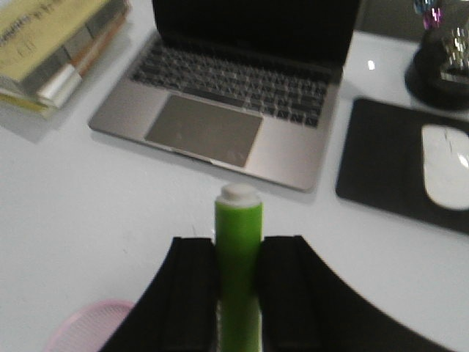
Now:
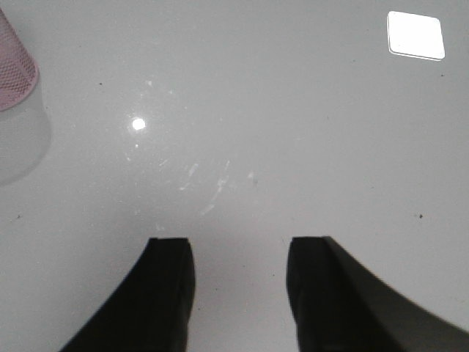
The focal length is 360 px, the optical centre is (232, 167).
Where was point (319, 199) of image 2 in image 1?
out of view
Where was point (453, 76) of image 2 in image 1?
out of view
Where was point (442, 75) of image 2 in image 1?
out of view
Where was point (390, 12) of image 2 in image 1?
out of view
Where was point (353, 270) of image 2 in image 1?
on the gripper
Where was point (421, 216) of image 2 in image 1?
out of view
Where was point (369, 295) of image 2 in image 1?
on the gripper
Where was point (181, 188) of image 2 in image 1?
out of view
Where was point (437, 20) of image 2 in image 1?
out of view
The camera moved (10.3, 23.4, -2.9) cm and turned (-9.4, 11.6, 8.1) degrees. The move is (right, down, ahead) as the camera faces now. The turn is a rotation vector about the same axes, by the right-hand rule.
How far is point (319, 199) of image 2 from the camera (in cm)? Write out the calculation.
Same point in image 1: out of view, so can't triangulate
Depth by eye ≈ 32.4 cm
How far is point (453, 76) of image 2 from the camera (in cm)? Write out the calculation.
Same point in image 1: out of view, so can't triangulate
Depth by eye ≈ 39.9 cm
